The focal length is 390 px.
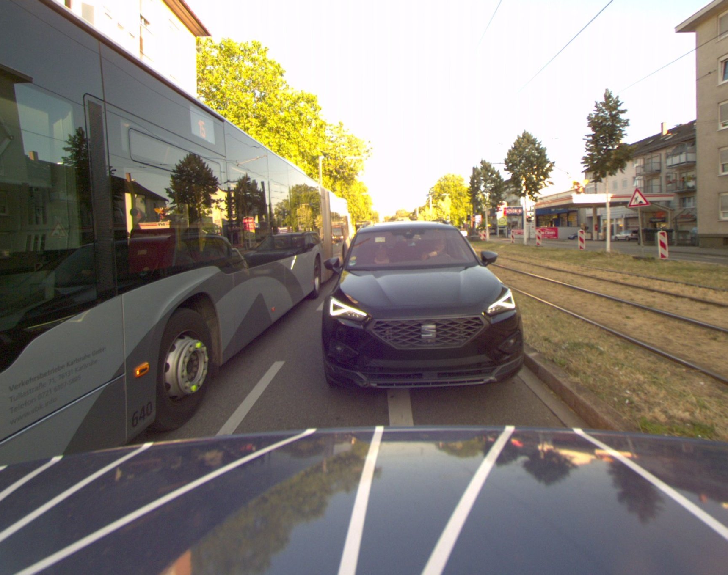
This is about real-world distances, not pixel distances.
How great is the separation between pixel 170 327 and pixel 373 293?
1.85 metres

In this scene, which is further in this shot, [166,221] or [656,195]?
[656,195]

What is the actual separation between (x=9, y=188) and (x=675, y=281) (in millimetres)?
13491

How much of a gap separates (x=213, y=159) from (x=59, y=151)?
2.23m

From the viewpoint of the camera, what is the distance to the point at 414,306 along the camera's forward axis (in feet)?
11.1

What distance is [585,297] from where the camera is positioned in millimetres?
8460

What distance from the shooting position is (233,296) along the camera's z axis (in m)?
4.21

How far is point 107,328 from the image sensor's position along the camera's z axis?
2.40 metres

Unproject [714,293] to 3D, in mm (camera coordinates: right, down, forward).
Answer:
(8059, 121, 8578)

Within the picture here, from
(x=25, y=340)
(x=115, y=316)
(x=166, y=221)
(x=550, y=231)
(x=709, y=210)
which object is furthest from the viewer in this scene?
(x=550, y=231)

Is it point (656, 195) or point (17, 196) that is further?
point (656, 195)

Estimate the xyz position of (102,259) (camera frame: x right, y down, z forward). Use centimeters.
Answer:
(-151, -18, 230)

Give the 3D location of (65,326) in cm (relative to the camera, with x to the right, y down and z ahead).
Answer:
(-150, 18, 207)

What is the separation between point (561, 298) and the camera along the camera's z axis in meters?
8.55

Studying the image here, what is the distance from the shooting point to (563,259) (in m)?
17.8

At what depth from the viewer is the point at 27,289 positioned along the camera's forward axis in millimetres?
1955

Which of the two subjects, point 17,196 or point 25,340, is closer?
point 17,196

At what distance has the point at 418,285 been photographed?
157 inches

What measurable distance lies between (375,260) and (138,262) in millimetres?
2322

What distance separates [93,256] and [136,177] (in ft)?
12.5

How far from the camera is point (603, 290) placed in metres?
9.54

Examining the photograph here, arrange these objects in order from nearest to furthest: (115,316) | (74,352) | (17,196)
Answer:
(17,196) → (74,352) → (115,316)

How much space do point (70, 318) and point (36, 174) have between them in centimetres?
75
